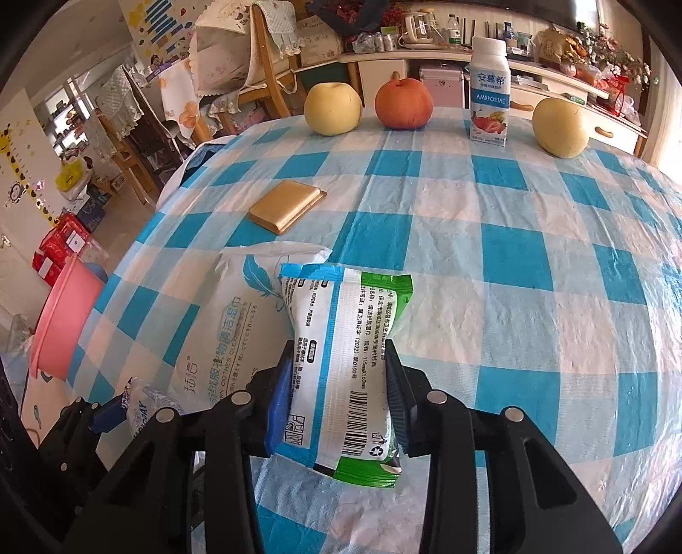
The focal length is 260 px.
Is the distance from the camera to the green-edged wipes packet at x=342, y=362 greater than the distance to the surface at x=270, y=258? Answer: No
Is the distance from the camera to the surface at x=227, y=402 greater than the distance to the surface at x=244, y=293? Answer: No
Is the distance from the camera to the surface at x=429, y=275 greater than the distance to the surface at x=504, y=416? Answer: Yes
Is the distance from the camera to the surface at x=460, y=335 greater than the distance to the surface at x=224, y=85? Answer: No
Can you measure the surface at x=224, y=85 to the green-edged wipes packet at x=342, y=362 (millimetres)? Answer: 1621
